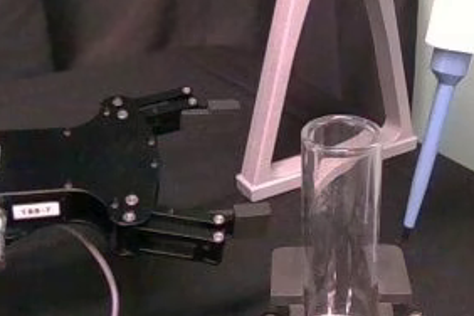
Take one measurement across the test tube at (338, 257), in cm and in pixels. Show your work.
Actual span: about 1.5 cm
Opposite edges: (306, 258), (375, 257)
Apparent span = sqrt((375 - 306)^2 + (258 - 257)^2) = 69 px
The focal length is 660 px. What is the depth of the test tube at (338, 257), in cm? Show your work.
Depth = focal length * actual span / apparent span = 660 * 1.5 / 69 = 14.3 cm
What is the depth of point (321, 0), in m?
0.923
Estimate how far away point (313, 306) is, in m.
0.145
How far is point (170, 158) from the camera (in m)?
0.569
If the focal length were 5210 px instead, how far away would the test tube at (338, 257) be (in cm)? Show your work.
Depth = focal length * actual span / apparent span = 5210 * 1.5 / 69 = 113.3 cm
